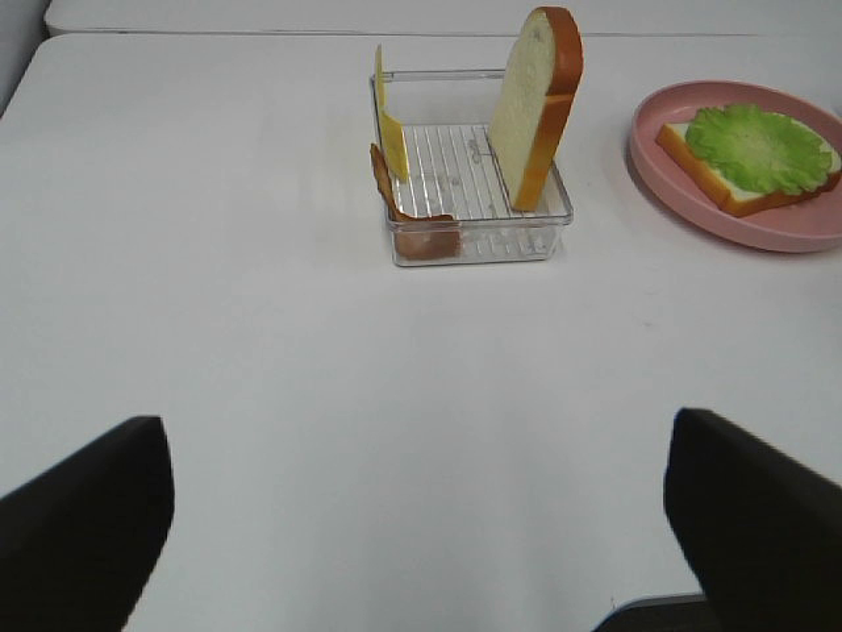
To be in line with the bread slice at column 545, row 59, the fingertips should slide 9.4 cm to the right.
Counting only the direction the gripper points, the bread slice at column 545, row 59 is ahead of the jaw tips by 38.2 cm.
